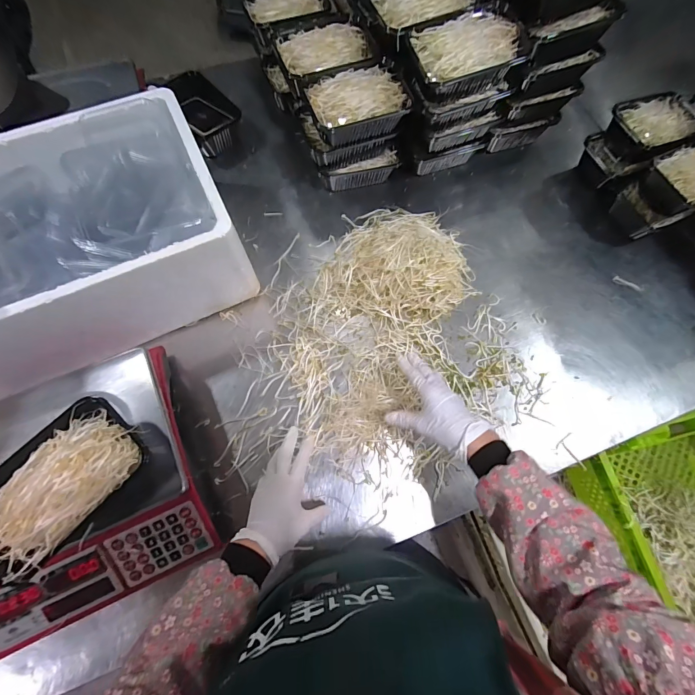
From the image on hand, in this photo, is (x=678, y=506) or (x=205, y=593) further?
(x=678, y=506)

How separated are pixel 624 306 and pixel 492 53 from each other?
51.6 centimetres

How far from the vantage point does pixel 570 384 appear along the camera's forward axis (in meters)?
0.644

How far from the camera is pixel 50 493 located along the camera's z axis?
38.6 centimetres

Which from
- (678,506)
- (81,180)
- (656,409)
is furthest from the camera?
(678,506)

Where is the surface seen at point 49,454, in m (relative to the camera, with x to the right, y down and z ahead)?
(-0.336, 0.120, 0.409)

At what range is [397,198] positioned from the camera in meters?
0.757

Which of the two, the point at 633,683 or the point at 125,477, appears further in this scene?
the point at 125,477

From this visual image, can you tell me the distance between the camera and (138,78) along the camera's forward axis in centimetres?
71.4

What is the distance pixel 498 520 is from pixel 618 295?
550 mm

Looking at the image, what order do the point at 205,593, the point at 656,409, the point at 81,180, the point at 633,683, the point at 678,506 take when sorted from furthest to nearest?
the point at 678,506
the point at 656,409
the point at 81,180
the point at 205,593
the point at 633,683

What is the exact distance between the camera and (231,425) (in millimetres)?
599

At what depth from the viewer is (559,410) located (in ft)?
2.067

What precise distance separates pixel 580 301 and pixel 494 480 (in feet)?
1.574

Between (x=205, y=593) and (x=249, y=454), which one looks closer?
(x=205, y=593)

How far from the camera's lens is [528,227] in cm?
74.9

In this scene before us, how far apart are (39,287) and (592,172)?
104.5cm

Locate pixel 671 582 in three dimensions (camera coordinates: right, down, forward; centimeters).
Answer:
(66.6, 48.1, 75.3)

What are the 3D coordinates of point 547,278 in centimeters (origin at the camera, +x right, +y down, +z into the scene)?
(40.0, -13.9, 70.6)

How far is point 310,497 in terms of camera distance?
1.869 feet

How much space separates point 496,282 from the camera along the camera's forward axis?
0.698 metres

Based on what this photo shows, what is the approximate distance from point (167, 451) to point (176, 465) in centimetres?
2.2

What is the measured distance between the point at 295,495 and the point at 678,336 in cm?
75.7
